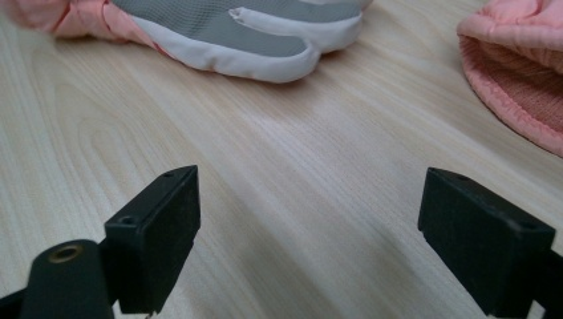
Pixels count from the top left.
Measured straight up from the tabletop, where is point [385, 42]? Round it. 0 cm
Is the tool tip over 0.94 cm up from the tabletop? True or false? true
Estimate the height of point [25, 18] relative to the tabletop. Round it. 2 cm
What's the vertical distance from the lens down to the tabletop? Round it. 12 cm
